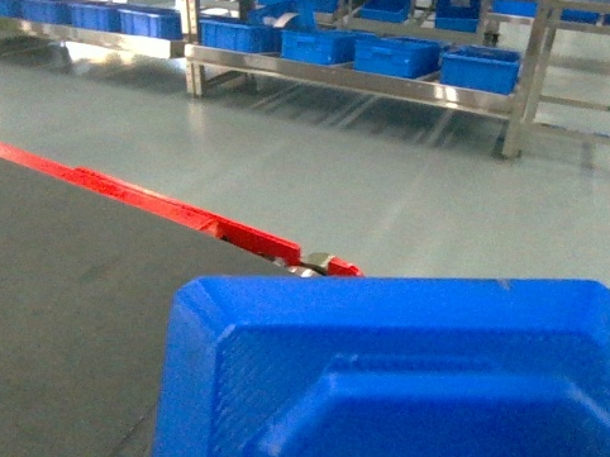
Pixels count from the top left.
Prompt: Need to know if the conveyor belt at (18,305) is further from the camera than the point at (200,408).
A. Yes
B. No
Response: A

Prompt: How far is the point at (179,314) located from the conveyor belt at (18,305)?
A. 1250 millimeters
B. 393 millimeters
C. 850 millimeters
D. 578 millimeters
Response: B

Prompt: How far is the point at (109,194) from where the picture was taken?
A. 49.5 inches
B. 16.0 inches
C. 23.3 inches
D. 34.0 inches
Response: C

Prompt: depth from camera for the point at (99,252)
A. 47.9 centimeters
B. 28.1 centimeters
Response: A

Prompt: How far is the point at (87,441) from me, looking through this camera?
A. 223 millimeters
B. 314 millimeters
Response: B

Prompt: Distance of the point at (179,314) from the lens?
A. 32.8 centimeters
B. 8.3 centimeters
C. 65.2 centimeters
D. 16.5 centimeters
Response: B

